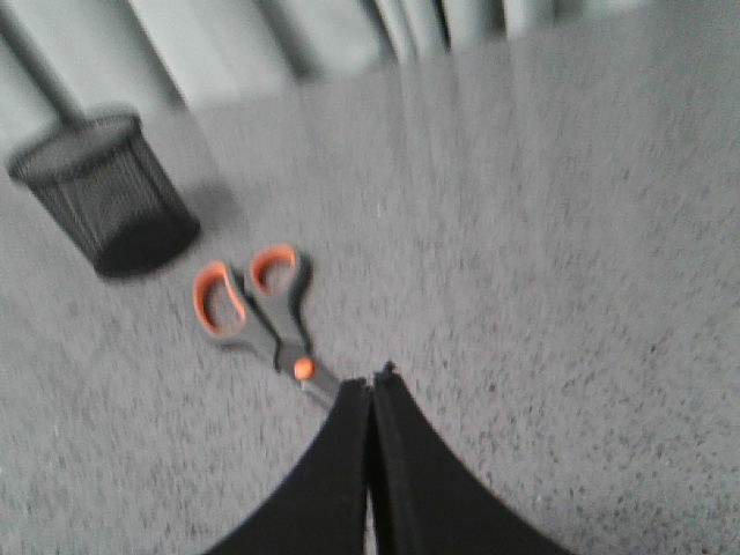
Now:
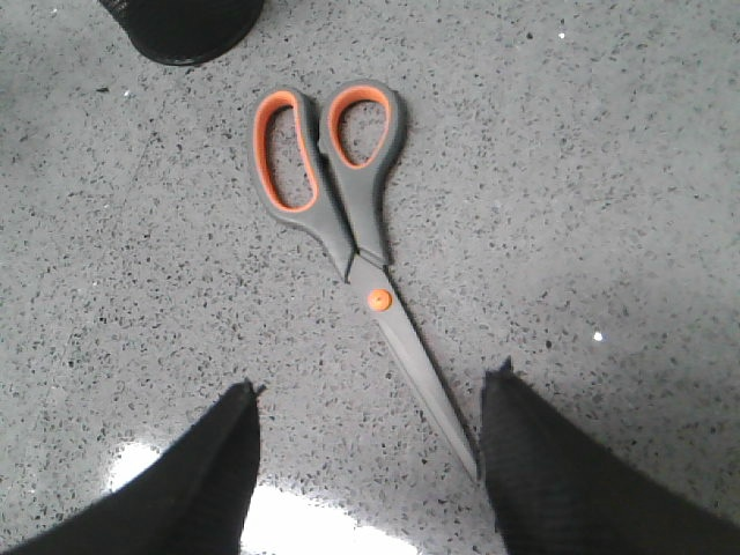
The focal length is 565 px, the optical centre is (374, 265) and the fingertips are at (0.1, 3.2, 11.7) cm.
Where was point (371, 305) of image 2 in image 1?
[298, 374]
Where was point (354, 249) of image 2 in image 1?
[278, 343]
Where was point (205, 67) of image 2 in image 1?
[155, 271]
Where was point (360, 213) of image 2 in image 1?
[280, 318]
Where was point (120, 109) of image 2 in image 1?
[86, 313]
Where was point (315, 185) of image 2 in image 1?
[243, 312]
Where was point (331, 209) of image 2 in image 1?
[257, 323]
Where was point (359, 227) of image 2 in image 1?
[280, 327]
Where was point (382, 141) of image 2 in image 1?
[292, 275]
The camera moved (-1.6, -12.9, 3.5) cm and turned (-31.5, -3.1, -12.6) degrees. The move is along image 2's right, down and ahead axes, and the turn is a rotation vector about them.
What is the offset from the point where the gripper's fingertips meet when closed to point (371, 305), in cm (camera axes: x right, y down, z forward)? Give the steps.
In image 1: (298, 374)
Lens distortion: small
Without the rotation = (298, 374) rotated by (31.5, 3.1, 12.6) degrees = (339, 38)
Disparity in y = 38 - 305 = -267 px
Pixels from centre = 38 - 265 = -227 px
Depth = (focal length · move down - pixels from centre · move ahead) / disparity = (565 · (-12.9) - (-227) · 3.5) / (-267) = (-7288.5 - (-794.5)) / (-267) = -6494 / (-267) = 24.3 cm
Right of the camera = (x - centre x) · depth / focal length = (371 - 374) · 24.3 / 565 = -0.1 cm
Down from the camera = (y - centre y) · depth / focal length = (305 - 265) · 24.3 / 565 = 1.7 cm
Offset = (right, down, depth) - fingertips = (-0.1, 1.7, 24.3) - (0.1, 3.2, 11.7) = (-0.2, -1.5, 12.6) cm
If I closed now, would that point be between the fingertips? no
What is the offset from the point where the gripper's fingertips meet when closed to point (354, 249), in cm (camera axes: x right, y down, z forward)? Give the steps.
In image 1: (278, 343)
Lens distortion: small
Without the rotation = (278, 343) rotated by (31.5, 3.1, 12.6) degrees = (323, -1)
Disparity in y = -1 - 249 = -250 px
Pixels from centre = -1 - 265 = -266 px
Depth = (focal length · move down - pixels from centre · move ahead) / disparity = (565 · (-12.9) - (-266) · 3.5) / (-250) = (-7288.5 - (-931)) / (-250) = -6357.5 / (-250) = 25.4 cm
Right of the camera = (x - centre x) · depth / focal length = (354 - 374) · 25.4 / 565 = -0.9 cm
Down from the camera = (y - centre y) · depth / focal length = (249 - 265) · 25.4 / 565 = -0.7 cm
Offset = (right, down, depth) - fingertips = (-0.9, -0.7, 25.4) - (0.1, 3.2, 11.7) = (-1.0, -3.9, 13.7) cm
If I closed now, would that point be between the fingertips? no
